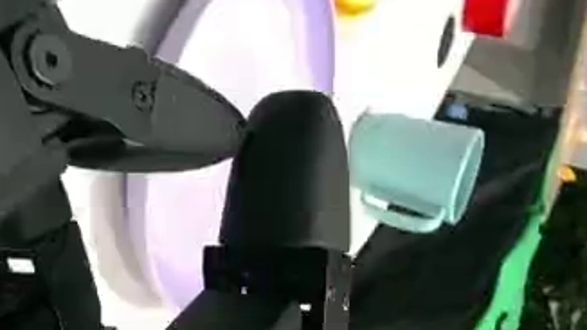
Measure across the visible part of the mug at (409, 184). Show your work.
True size ≈ 9.2 cm
Edges: (401, 229), (421, 119)
Size in the image = √((421 - 401)² + (229 - 119)²) = 112 px
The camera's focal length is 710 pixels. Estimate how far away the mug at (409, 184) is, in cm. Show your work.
Distance from the camera = focal length · true size / size in the image = 710 · 9.2 / 112 = 58.3 cm
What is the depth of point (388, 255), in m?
1.08
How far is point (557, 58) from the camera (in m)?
2.09
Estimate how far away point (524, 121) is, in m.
1.20
